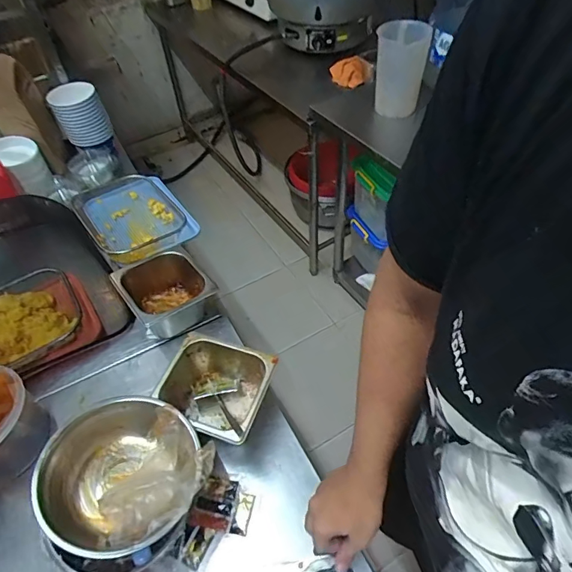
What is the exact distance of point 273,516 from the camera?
0.67 m

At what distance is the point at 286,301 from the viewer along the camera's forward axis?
6.419ft

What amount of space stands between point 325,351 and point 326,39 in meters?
1.19

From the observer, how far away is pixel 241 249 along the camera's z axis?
2.15m

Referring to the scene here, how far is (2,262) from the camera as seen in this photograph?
111.2cm

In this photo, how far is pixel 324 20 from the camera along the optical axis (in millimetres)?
1513

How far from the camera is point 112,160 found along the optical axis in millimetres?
1259

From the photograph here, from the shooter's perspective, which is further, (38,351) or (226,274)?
(226,274)

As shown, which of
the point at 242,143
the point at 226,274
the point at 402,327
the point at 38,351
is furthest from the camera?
the point at 242,143

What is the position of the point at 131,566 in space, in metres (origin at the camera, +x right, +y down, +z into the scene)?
(-0.206, 0.376, 0.590)

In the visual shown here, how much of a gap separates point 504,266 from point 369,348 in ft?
0.63

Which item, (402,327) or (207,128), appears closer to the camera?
(402,327)

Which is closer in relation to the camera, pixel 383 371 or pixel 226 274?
pixel 383 371

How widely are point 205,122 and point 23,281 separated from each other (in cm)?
205.2

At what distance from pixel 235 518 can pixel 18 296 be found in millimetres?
641

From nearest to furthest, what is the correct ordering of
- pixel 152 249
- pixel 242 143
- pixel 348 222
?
pixel 152 249 < pixel 348 222 < pixel 242 143

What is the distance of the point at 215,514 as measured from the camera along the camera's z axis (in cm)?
67.4

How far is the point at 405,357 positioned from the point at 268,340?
56.37 inches

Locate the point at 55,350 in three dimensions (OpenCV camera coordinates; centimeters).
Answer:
(-45.0, 12.6, 85.9)

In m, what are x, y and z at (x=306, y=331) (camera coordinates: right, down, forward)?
(0.088, 0.195, 1.866)

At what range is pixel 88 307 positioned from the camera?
90.4 centimetres

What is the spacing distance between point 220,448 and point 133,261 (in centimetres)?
50.2

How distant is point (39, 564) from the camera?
65.2 centimetres
